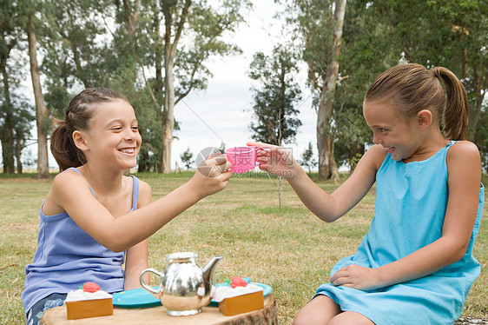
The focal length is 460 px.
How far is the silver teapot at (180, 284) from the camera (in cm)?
154.5
